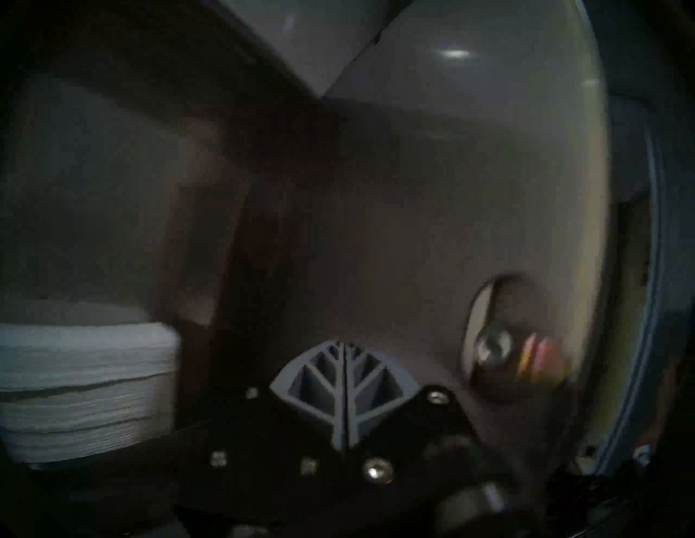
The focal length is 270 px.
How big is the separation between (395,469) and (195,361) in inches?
13.63

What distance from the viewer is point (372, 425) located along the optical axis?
70 millimetres

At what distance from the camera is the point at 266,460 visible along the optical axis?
5.7 cm

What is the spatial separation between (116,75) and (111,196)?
0.366ft

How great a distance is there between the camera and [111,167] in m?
0.198

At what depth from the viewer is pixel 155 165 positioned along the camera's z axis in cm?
23.6

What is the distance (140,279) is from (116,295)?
0.028m

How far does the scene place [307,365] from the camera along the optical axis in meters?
0.096

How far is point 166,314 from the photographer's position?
0.910ft

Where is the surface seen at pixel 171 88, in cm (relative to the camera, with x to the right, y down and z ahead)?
(-17.8, -18.5, 22.7)

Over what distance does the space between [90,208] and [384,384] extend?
0.273 metres

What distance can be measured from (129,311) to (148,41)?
26.9cm

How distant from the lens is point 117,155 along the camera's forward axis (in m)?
0.200

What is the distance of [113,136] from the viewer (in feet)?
0.630

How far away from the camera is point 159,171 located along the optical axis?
0.242 metres

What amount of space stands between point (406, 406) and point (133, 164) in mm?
296

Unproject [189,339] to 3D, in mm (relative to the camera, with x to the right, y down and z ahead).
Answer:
(-195, 86, 310)

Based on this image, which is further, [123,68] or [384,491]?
[123,68]

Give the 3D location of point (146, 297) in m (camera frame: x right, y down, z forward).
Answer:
(-0.210, 0.028, 0.253)
